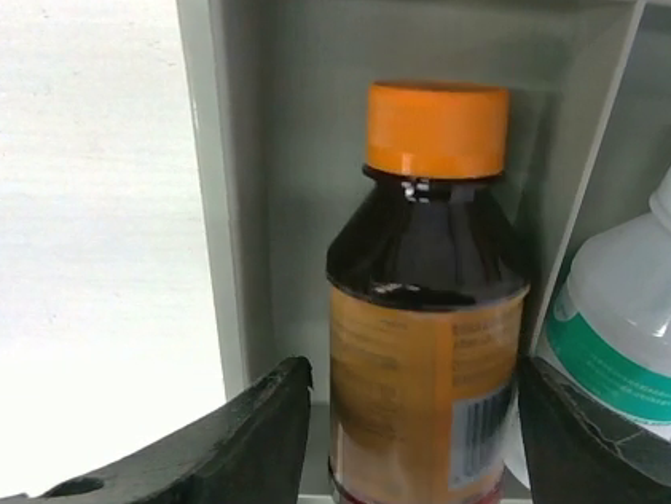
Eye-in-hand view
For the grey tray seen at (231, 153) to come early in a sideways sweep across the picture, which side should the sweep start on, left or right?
left

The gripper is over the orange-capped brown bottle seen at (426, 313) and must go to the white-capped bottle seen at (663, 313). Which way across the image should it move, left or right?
right

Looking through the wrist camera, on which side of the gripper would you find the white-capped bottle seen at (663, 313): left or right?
right

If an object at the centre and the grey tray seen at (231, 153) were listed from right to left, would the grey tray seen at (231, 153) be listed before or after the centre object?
after

